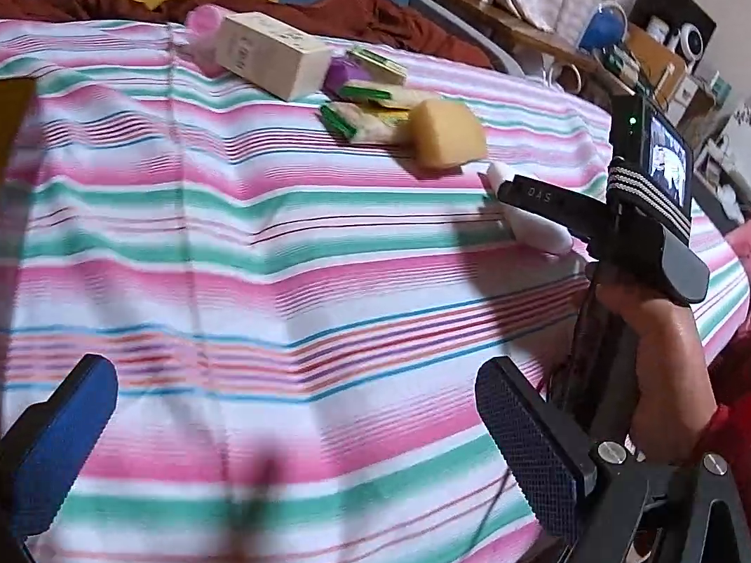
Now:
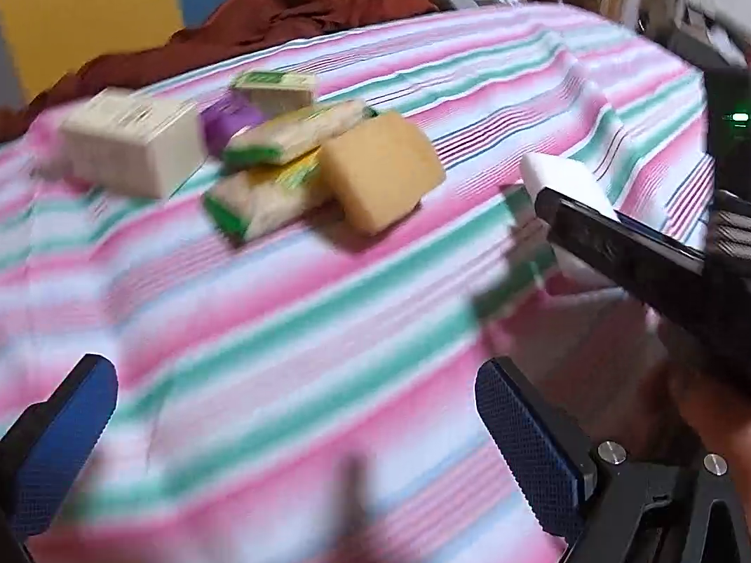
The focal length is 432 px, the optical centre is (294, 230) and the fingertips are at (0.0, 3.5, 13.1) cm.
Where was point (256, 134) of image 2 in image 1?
[369, 84]
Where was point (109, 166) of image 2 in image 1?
[253, 61]
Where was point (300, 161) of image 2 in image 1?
[395, 111]
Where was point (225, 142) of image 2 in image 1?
[341, 83]
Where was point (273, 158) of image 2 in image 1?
[381, 100]
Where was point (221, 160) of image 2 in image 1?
[332, 95]
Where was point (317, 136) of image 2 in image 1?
[410, 101]
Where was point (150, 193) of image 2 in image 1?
[277, 93]
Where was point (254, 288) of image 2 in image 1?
[353, 169]
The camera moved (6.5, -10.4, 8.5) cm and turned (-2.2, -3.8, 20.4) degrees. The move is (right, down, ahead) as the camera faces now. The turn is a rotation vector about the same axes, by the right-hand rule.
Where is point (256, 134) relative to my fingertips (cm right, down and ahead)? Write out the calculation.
In image 1: (369, 84)
Lens distortion: too large to triangulate
Estimated depth ~ 27.0 cm
Right of the camera = (x - centre x) * depth / focal length = (256 - 294) * 27.0 / 432 = -2.4 cm
Down from the camera = (y - centre y) * depth / focal length = (134 - 230) * 27.0 / 432 = -6.0 cm
Offset = (right, down, depth) - fingertips = (-2.4, -6.0, 27.0) - (0.0, 3.5, 13.1) = (-2.4, -9.5, 13.9) cm
Would the fingertips close on that exact spot? no
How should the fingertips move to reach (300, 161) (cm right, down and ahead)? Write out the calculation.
In image 1: (395, 111)
Lens distortion: too large to triangulate
Estimated depth ~ 27.1 cm
Right of the camera = (x - centre x) * depth / focal length = (300 - 294) * 27.1 / 432 = 0.4 cm
Down from the camera = (y - centre y) * depth / focal length = (161 - 230) * 27.1 / 432 = -4.3 cm
Offset = (right, down, depth) - fingertips = (0.4, -4.3, 27.1) - (0.0, 3.5, 13.1) = (0.4, -7.8, 14.0) cm
Would the fingertips close on that exact spot? no
